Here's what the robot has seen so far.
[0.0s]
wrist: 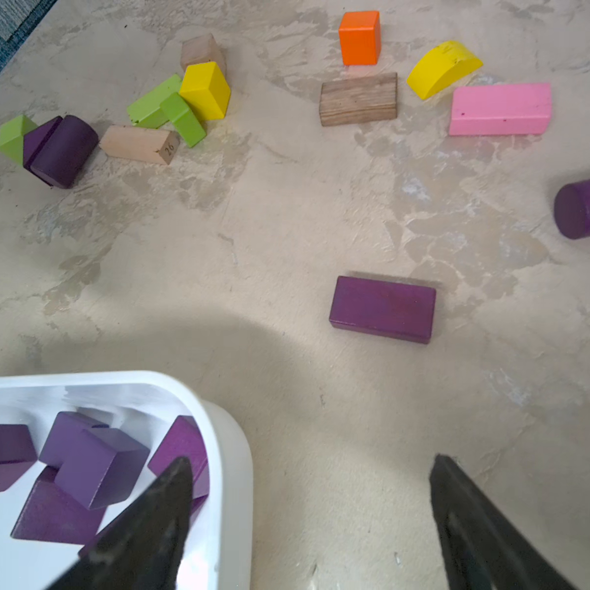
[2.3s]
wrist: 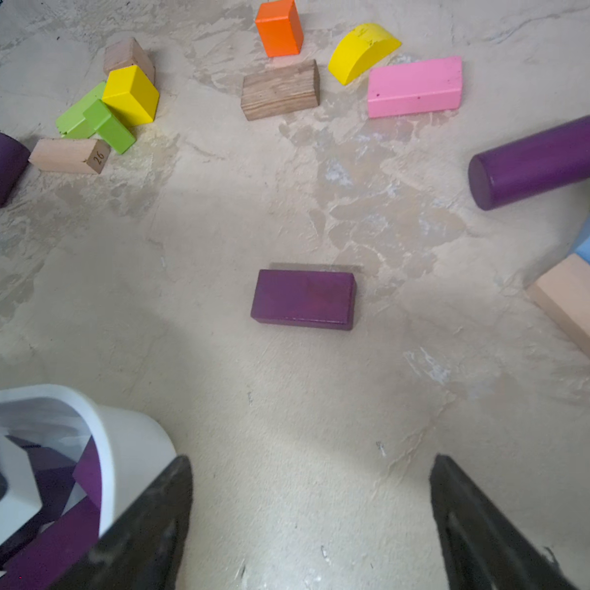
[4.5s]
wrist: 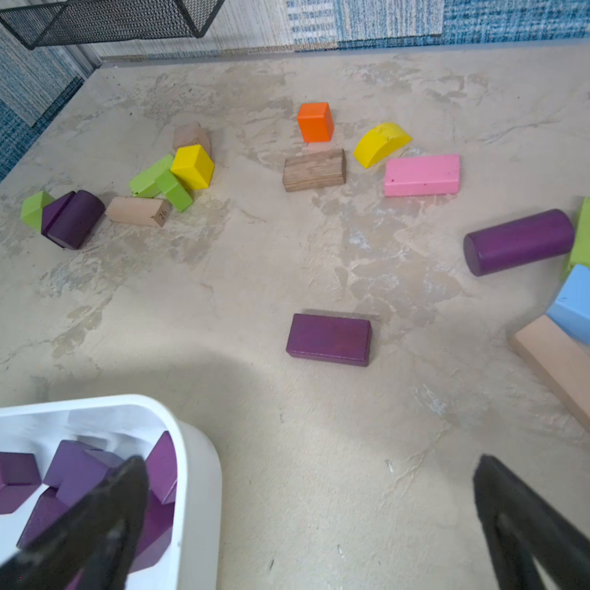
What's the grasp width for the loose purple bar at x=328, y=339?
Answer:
3.4 centimetres
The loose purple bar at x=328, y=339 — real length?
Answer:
6.1 centimetres
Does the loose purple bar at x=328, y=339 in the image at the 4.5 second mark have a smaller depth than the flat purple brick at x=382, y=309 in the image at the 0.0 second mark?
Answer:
No
